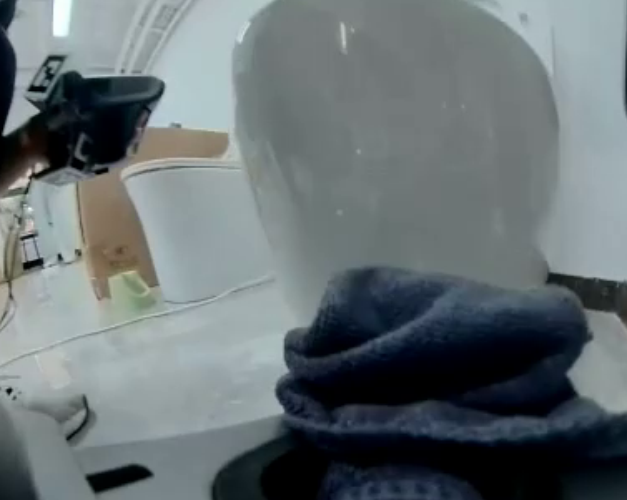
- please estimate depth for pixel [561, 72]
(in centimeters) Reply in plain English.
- The distance from the camera to pixel [561, 72] is 37.6 cm.
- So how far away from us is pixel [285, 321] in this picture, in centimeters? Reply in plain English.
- Pixel [285, 321] has a depth from the camera of 59.3 cm.
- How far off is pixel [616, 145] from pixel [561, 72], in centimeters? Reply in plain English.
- Straight-line distance, pixel [561, 72] to pixel [616, 145]: 24.1 cm.
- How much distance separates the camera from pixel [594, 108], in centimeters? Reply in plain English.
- From where the picture was taken, pixel [594, 108] is about 33.7 cm away.
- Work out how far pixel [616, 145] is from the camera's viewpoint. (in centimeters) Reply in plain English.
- The camera sees pixel [616, 145] at a depth of 30.9 cm.
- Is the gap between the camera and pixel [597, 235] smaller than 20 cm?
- nope
